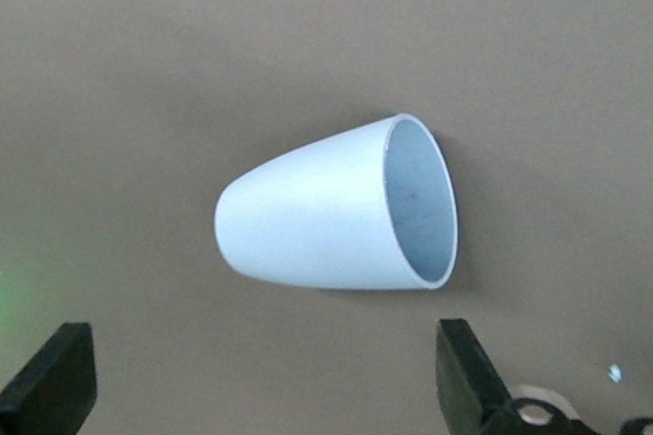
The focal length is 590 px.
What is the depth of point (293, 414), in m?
0.35
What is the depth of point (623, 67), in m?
0.25
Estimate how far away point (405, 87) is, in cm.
29.3
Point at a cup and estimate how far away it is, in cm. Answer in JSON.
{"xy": [338, 206], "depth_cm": 24.0}
